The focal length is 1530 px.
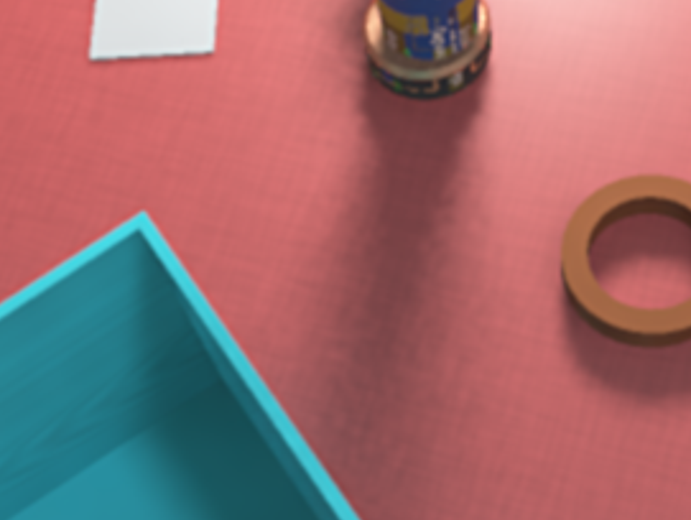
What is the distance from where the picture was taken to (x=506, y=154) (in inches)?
40.25

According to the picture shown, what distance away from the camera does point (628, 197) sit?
3.186 feet

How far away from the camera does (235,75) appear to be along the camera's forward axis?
107.6cm

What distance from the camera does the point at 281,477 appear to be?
0.943m

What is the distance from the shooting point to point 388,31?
100.7 centimetres
